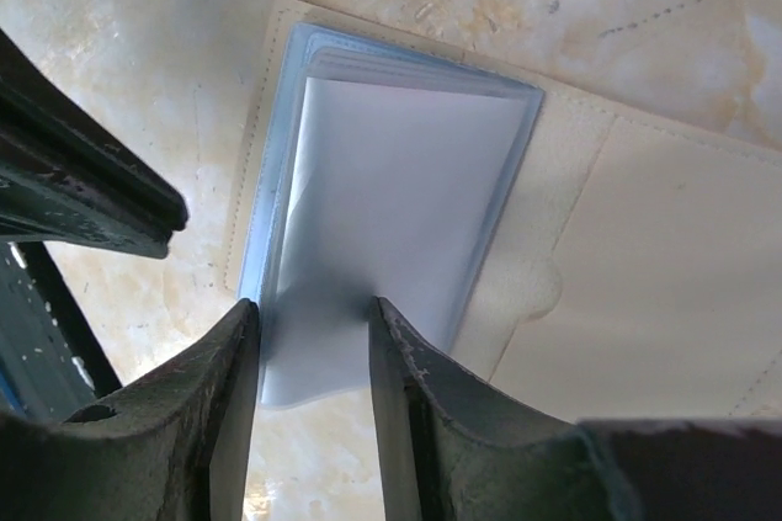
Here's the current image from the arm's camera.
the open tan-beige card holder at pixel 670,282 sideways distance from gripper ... Right by 3.8 in
